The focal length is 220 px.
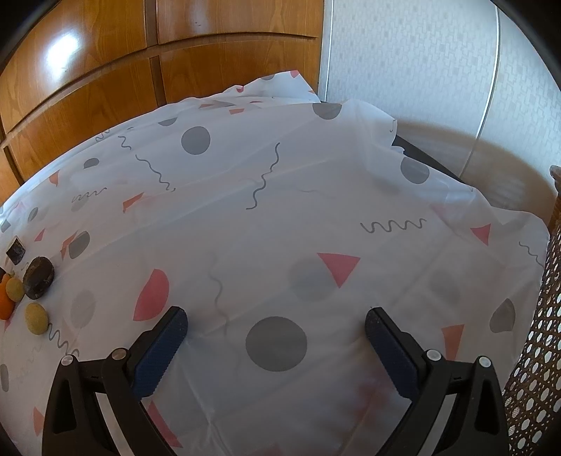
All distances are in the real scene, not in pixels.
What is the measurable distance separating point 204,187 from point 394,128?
24.0cm

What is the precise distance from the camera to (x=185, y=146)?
189mm

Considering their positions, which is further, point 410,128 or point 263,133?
point 410,128

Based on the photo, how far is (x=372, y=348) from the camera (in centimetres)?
9.6

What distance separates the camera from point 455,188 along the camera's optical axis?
157 mm

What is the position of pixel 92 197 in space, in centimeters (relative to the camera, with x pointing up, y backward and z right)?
(5.7, -18.6, -22.1)

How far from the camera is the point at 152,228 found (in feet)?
0.49

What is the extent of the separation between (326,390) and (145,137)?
13.15 inches

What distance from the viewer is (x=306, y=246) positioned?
0.464ft

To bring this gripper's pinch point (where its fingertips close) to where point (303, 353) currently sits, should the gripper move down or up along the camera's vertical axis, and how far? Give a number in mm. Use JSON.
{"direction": "down", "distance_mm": 18}

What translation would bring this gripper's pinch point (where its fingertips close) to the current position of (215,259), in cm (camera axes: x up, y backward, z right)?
(2.7, -0.5, -4.0)

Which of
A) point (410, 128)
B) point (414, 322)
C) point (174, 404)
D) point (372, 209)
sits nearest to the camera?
point (174, 404)

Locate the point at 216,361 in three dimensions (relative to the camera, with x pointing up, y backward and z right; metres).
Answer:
(-0.058, -0.093, -0.029)

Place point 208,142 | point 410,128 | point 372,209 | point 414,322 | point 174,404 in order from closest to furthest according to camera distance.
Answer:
1. point 174,404
2. point 414,322
3. point 372,209
4. point 208,142
5. point 410,128

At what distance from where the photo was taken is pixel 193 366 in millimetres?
91

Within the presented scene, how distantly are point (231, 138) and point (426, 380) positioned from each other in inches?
8.92

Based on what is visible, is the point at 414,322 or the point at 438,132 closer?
the point at 414,322

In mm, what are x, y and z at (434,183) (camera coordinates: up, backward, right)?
(60, -164, 156)

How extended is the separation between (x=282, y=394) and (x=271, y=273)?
6.9 cm

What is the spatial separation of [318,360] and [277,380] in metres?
0.02

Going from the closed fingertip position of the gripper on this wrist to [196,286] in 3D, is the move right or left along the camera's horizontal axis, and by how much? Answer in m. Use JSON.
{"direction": "left", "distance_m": 0.048}

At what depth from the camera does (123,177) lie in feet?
0.66

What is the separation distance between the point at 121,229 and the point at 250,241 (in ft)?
0.38

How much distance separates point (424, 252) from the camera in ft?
0.45

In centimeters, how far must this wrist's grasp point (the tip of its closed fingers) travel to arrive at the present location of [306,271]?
2.7

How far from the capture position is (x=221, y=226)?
0.498ft

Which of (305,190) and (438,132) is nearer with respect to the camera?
(305,190)
